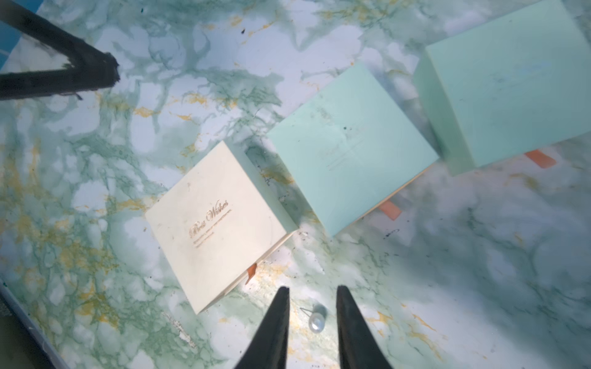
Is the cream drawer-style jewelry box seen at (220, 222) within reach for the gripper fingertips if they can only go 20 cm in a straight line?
yes
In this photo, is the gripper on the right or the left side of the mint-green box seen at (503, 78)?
left
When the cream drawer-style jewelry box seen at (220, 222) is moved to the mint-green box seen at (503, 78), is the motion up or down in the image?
up
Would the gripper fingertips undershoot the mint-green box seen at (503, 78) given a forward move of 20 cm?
no
